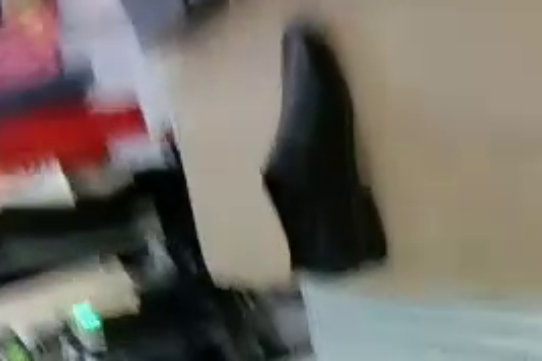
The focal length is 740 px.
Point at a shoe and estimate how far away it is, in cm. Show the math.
Position in the image: (323, 205)
Edge pixels: (267, 162), (354, 141)
Apparent size = √((354 - 267)² + (162 - 141)²) = 89 px
True size ≈ 9.0 cm
Depth = focal length · true size / apparent size = 740 · 9.0 / 89 = 74.8 cm
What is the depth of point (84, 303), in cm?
223.7
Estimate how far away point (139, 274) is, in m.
2.45
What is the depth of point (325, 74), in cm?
73.2
